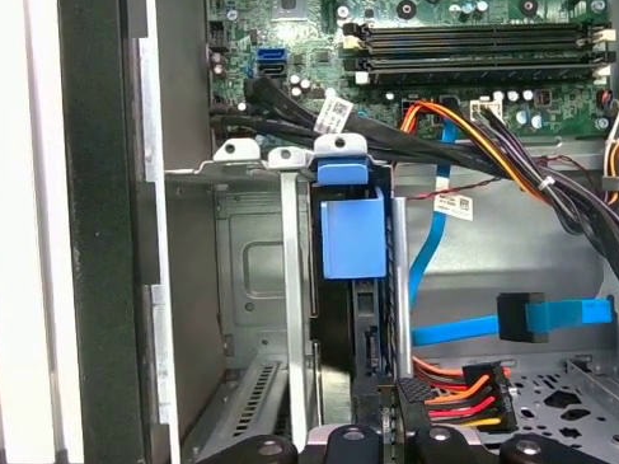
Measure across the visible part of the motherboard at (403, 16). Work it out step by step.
Actual span: about 24.5 cm
Endpoints: (209, 16), (608, 16)
Span in pixels = 608 - 209 = 399 px
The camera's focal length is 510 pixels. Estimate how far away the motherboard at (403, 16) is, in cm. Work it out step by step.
Depth = focal length * actual span / span in pixels = 510 * 24.5 / 399 = 31.3 cm
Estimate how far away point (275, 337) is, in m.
0.319
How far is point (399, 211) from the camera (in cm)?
17.9
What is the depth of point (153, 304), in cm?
15.7
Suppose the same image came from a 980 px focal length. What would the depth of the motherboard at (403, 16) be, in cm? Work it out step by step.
Depth = focal length * actual span / span in pixels = 980 * 24.5 / 399 = 60.2 cm
